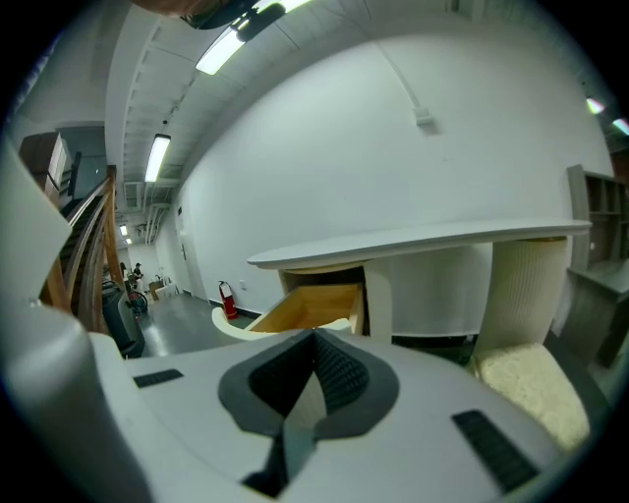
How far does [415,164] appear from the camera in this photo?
60.3 cm

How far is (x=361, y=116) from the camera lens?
66.1 centimetres

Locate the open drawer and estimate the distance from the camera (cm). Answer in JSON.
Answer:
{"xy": [309, 305], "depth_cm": 45.9}

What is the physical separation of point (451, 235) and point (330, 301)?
0.343 metres

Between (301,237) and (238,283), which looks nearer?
(301,237)

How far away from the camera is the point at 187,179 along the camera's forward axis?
1.865 meters

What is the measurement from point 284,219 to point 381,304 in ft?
2.789

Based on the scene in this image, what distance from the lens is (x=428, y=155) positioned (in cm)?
55.9

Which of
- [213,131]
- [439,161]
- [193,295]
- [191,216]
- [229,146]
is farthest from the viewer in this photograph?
[193,295]

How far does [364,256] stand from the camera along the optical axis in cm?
25.8

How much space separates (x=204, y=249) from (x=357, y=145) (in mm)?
2143

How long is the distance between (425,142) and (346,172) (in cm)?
45.5

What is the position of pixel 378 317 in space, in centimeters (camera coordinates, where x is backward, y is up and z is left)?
(-38.8, -19.0, -18.0)

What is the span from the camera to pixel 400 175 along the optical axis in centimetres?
65.0

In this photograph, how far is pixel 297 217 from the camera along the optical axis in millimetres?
976

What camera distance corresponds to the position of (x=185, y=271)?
252.1cm

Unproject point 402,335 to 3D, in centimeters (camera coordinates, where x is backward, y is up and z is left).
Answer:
(-78.5, -52.9, -54.3)

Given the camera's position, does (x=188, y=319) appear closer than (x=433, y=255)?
No
